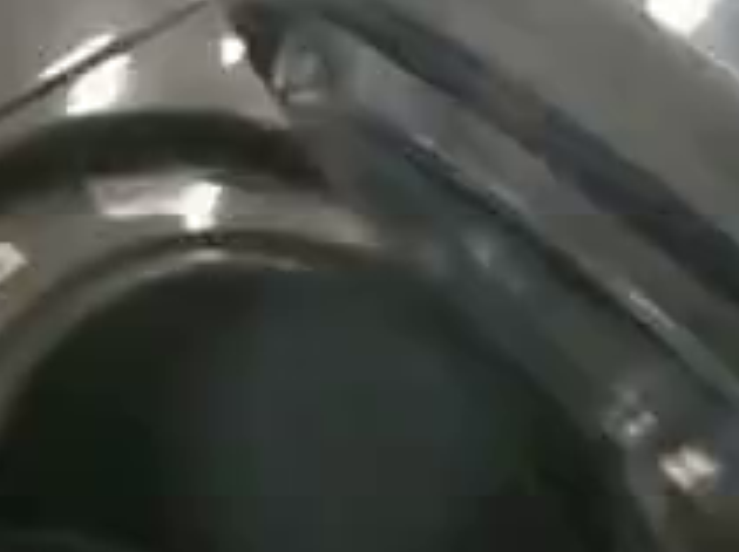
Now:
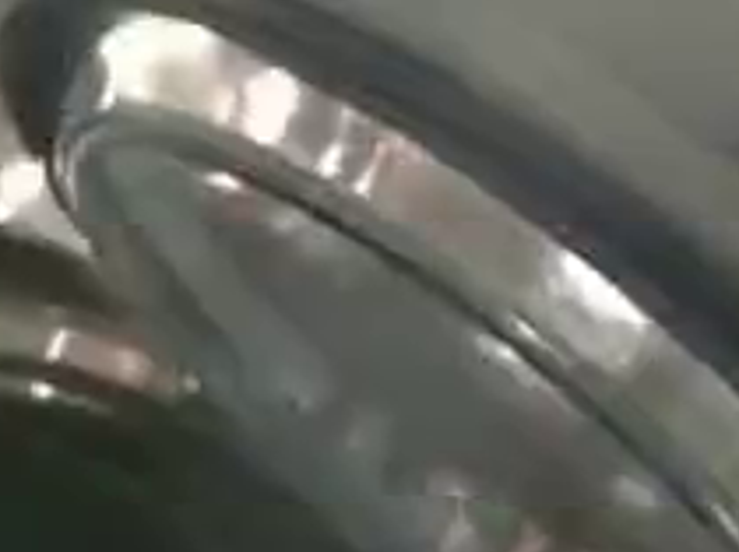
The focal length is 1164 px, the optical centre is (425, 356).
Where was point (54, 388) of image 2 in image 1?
[295, 263]
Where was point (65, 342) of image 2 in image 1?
[303, 223]
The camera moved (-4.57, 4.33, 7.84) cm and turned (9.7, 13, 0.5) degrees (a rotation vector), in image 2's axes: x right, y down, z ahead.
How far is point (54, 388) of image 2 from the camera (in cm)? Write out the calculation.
In image 1: (295, 263)
Lens distortion: small
Without the rotation = (295, 263) rotated by (-9.7, -13, -0.5) degrees = (15, 464)
Parallax in y = 464 − 388 = 76 px
Pixels from centre = 464 − 356 = 108 px
Depth = (focal length × move down − pixels from centre × move ahead) / parallax = (1164 × 4.33 − 108 × 7.84) / 76 = (5040.12 − 846.72) / 76 = 4193.4 / 76 = 55.2 cm
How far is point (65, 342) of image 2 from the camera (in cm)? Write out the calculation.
In image 1: (303, 223)
Lens distortion: small
Without the rotation = (303, 223) rotated by (-9.7, -13, -0.5) degrees = (25, 422)
Parallax in y = 422 − 342 = 80 px
Pixels from centre = 422 − 356 = 66 px
Depth = (focal length × move down − pixels from centre × move ahead) / parallax = (1164 × 4.33 − 66 × 7.84) / 80 = (5040.12 − 517.44) / 80 = 4522.68 / 80 = 56.5 cm
